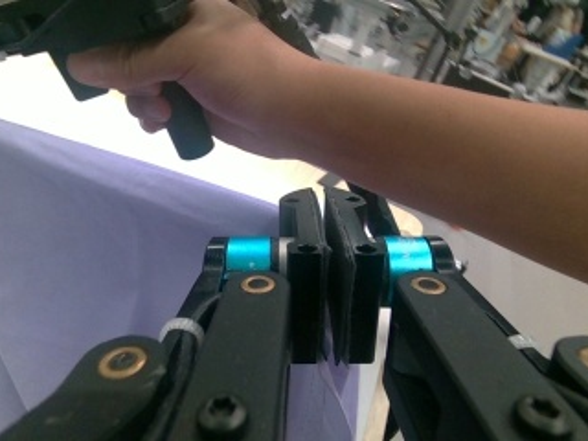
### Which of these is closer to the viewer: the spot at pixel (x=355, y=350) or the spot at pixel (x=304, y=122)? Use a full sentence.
The nearer to the camera, of the spot at pixel (x=355, y=350) and the spot at pixel (x=304, y=122), is the spot at pixel (x=355, y=350).

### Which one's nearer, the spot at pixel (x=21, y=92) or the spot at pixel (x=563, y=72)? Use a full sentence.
For the spot at pixel (x=21, y=92) versus the spot at pixel (x=563, y=72), closer to the camera is the spot at pixel (x=21, y=92).

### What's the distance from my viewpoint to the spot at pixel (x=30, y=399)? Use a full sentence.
The spot at pixel (x=30, y=399) is at a depth of 7.7 in.

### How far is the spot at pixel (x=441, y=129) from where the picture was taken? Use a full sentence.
The camera is separated from the spot at pixel (x=441, y=129) by 7.2 in.

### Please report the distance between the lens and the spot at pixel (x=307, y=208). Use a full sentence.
The spot at pixel (x=307, y=208) appears at a camera distance of 4.0 in.

